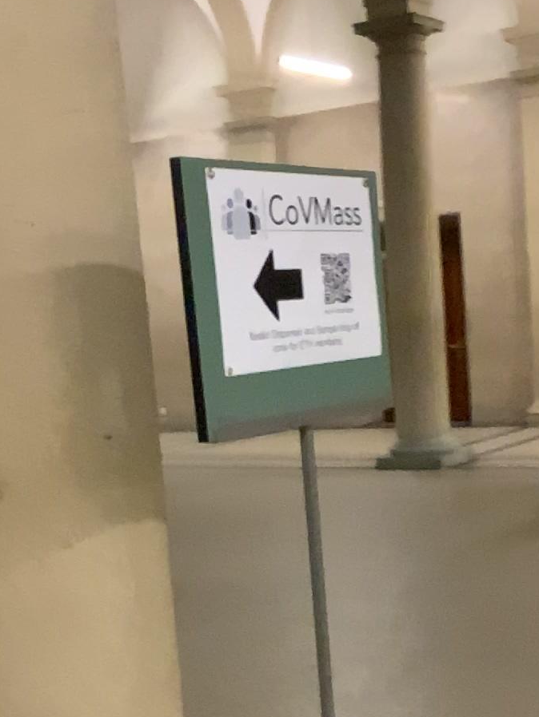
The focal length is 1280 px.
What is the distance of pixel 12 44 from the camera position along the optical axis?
2.03m

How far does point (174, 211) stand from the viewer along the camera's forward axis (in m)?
1.82

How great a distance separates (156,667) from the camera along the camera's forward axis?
219 cm

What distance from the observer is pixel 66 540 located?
81.1 inches

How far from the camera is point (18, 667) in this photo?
2.04m

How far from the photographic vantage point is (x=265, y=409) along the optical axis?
6.36 ft

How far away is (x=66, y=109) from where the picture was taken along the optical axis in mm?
2084

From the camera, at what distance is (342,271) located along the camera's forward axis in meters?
2.09

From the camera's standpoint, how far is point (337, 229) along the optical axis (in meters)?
2.09
